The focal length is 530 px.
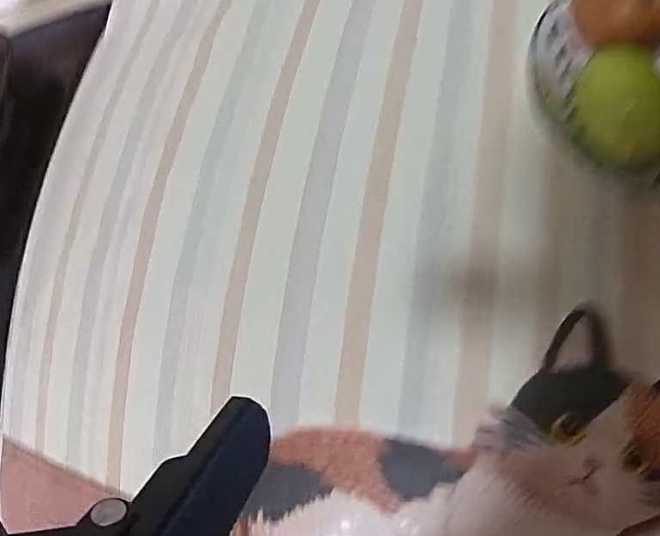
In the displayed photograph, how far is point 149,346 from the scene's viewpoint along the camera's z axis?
1.058 ft

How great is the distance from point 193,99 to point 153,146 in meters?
0.045

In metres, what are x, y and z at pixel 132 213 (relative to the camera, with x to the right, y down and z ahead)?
(-0.142, -0.036, 0.354)

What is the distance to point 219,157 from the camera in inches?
13.40

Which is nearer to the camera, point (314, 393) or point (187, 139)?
point (314, 393)

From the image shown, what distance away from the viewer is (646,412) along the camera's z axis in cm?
21.8

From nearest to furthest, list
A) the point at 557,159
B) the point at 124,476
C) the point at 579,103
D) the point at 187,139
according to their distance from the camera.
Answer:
the point at 579,103, the point at 557,159, the point at 124,476, the point at 187,139

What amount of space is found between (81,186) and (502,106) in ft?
1.042

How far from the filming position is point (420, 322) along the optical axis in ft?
0.883

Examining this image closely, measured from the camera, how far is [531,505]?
0.227 m

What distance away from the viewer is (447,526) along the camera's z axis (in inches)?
9.38

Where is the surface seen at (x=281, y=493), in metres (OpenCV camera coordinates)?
(-0.032, 0.123, 0.271)

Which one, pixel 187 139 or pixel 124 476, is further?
pixel 187 139

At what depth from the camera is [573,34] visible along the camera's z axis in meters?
0.265

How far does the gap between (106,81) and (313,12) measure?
19.2 cm

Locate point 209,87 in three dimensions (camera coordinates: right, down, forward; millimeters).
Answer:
(-93, -128, 361)

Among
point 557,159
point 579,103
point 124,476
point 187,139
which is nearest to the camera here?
point 579,103

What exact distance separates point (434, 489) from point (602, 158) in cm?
18.8

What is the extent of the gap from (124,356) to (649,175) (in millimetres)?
333

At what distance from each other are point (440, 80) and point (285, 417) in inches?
8.54

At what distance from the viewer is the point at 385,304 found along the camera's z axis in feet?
0.912

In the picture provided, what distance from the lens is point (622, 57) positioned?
207mm
